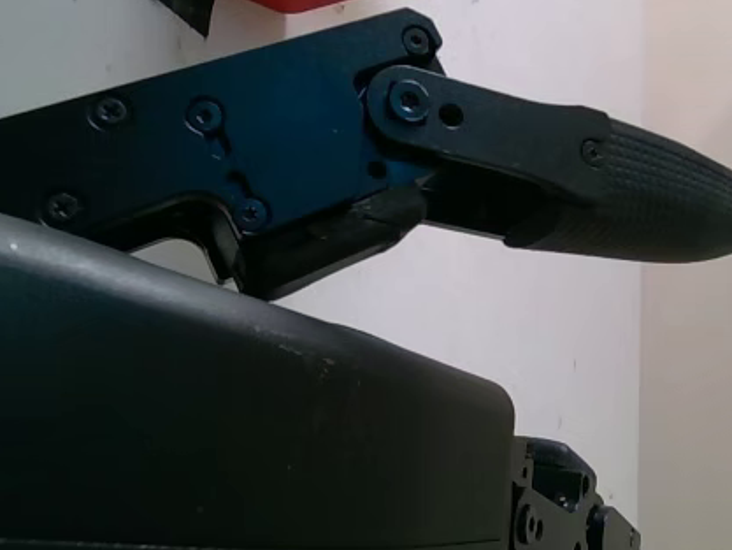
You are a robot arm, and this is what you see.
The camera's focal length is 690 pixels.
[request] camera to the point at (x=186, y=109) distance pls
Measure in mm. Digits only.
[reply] 84
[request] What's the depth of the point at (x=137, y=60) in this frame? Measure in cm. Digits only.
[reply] 19.7
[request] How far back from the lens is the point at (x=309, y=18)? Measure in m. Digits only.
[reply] 0.253
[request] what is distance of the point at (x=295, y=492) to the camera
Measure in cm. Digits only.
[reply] 7.0
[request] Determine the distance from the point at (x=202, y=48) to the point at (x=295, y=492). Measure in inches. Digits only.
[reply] 6.9
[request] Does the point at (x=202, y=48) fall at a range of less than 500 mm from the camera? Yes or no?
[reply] Yes.
